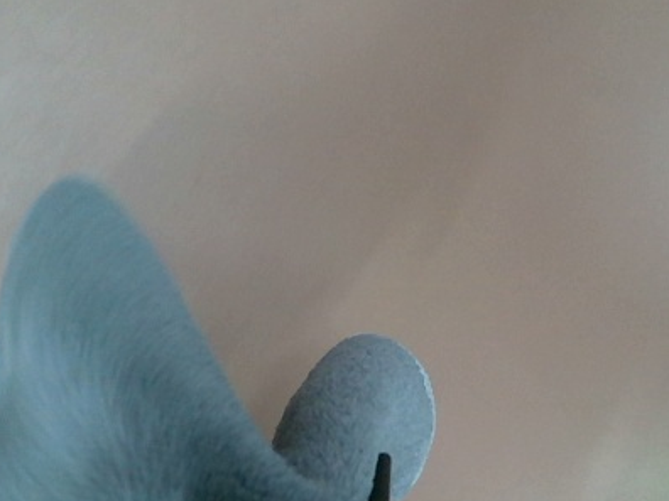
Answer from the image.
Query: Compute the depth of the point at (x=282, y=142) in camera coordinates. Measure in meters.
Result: 0.368 m
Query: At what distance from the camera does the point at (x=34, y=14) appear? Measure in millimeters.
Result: 320 mm
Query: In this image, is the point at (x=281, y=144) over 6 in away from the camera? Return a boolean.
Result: true
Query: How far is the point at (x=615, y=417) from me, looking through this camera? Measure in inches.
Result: 18.2 in
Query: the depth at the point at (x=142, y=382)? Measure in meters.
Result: 0.191 m
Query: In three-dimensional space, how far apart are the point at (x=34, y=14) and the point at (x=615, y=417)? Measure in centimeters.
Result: 44.2 cm
